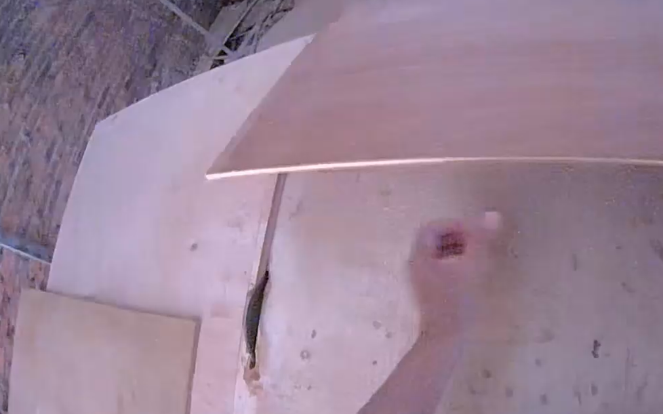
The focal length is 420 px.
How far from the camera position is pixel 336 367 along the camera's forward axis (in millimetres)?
581

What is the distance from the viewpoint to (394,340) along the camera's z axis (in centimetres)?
56.0

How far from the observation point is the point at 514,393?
44.0 centimetres

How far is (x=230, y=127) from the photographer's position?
2.737 feet

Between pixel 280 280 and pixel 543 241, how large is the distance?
0.420m

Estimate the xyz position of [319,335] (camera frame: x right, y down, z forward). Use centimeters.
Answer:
(-2.2, 19.3, 61.3)

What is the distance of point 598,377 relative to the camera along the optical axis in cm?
39.5

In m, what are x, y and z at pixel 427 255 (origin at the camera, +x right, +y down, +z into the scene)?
(0.096, 0.048, 0.409)

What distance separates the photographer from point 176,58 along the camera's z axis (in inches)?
101.87

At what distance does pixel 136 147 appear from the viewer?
1073mm

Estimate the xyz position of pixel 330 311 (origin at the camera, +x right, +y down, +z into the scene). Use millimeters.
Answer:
(-4, 158, 625)

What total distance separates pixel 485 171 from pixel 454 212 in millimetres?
75

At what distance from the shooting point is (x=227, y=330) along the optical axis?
696 millimetres

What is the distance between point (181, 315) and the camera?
2.512 ft

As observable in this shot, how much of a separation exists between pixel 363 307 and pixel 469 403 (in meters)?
0.211

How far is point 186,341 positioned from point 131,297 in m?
0.250
